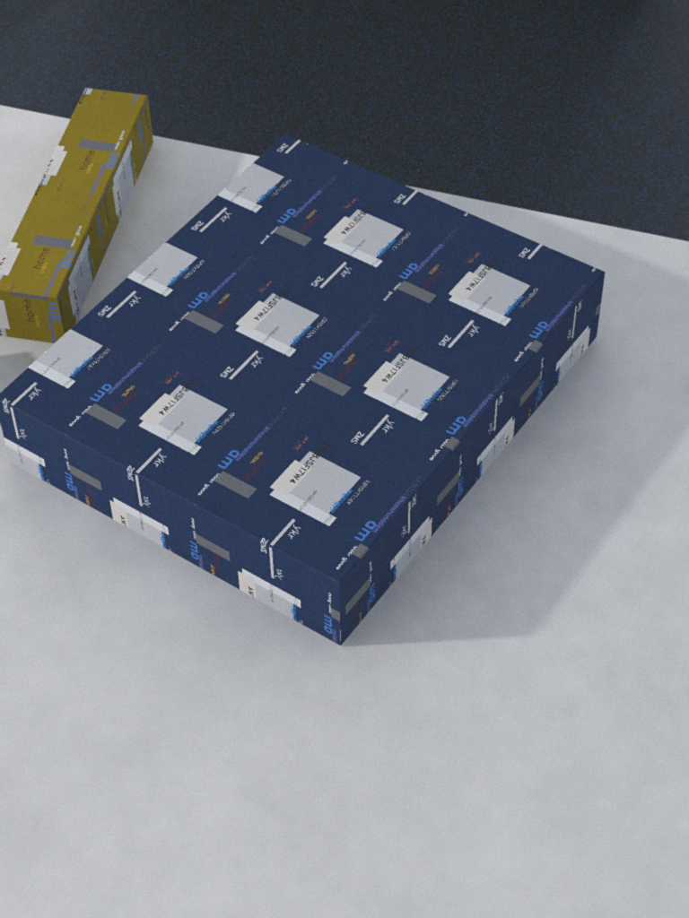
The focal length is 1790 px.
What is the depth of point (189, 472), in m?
0.92
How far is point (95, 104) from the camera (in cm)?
114.8
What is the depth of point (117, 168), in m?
1.11
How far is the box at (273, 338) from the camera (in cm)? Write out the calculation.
Physical span ~ 23.2 cm
Opposite edges: (161, 246), (464, 496)
Span in the image = sqrt((464 - 161)**2 + (496 - 246)**2) = 393 px
Depth = focal length * physical span / span in the image = 1790 * 23.2 / 393 = 105.7 cm
